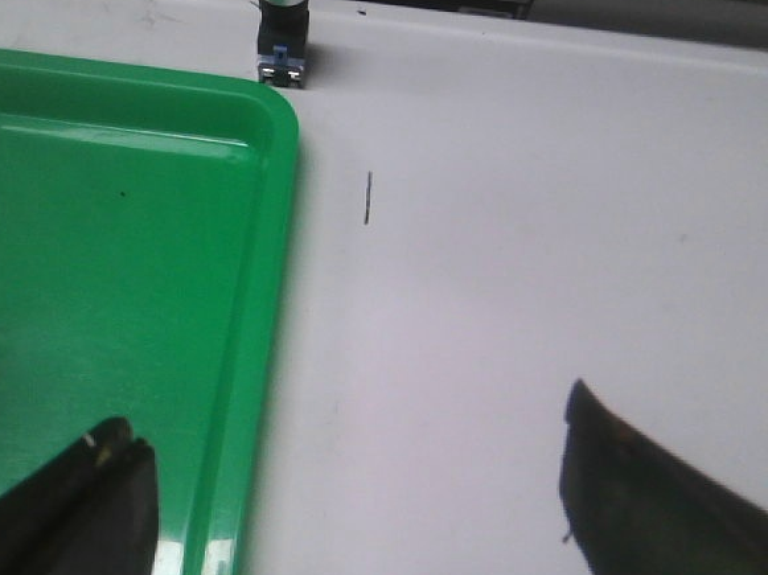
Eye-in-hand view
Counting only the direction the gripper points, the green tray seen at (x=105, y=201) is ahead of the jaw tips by 25.5 centimetres.
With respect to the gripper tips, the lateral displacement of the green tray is 13.5 centimetres left.
